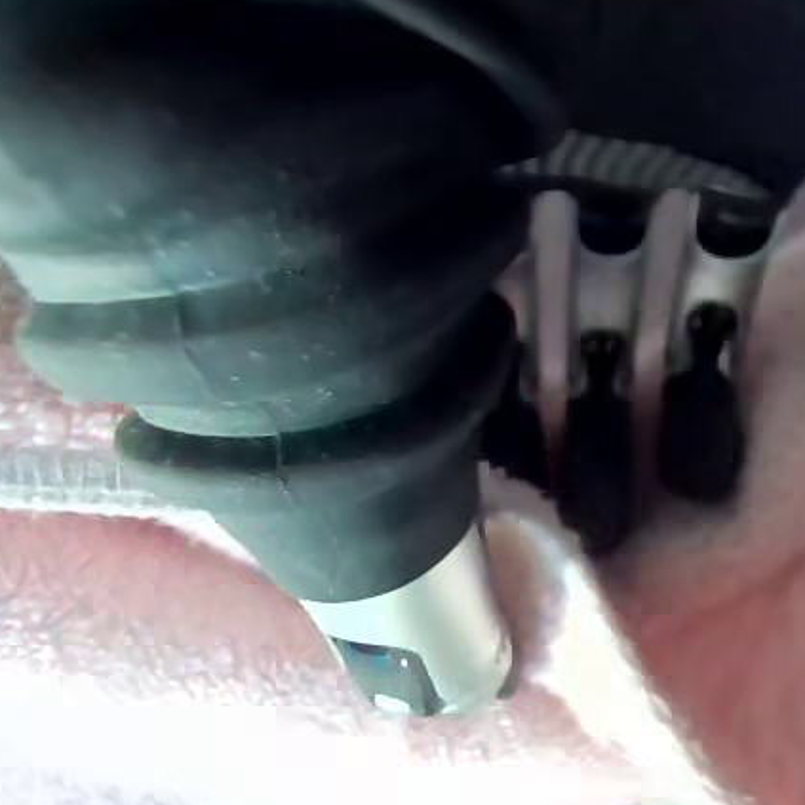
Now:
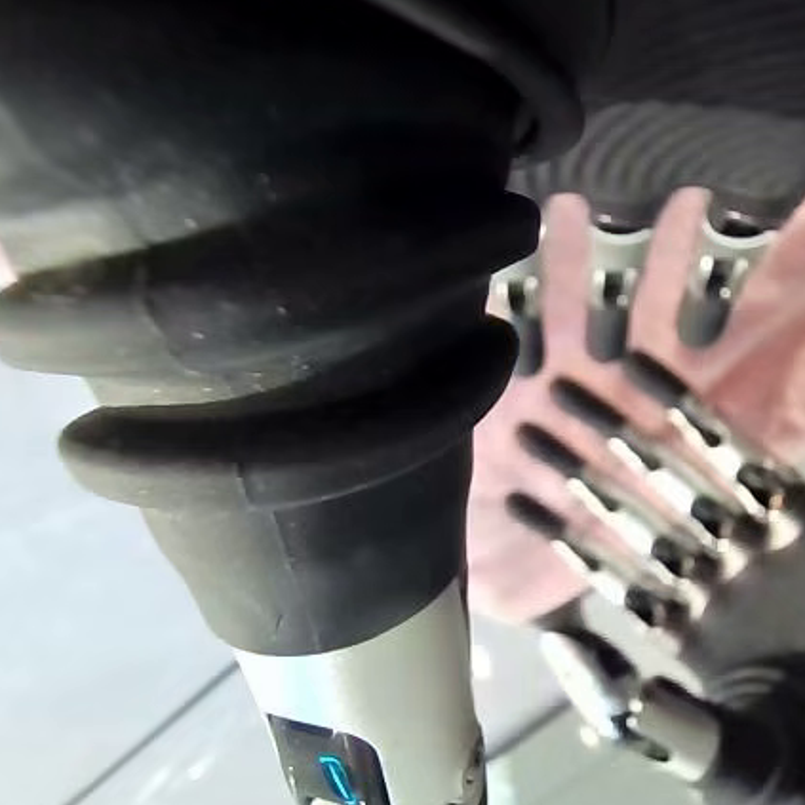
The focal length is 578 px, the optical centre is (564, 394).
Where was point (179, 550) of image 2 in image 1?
on the gripper
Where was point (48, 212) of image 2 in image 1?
on the gripper
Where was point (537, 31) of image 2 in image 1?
on the gripper
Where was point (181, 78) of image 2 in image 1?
on the gripper
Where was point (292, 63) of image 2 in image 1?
on the gripper
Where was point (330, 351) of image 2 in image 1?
on the gripper
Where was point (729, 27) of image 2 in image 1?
on the gripper
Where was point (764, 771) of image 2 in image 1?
out of view
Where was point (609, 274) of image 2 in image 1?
moved
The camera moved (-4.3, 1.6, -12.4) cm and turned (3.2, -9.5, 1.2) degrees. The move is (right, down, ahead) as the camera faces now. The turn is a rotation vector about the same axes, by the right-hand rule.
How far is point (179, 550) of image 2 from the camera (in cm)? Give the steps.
Match in image 1: it moves with the camera, so can't triangulate
Depth by eye ~ 6.9 cm
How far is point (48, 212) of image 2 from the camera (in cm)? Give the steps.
Match in image 1: it moves with the camera, so can't triangulate
Depth by eye ~ 4.2 cm
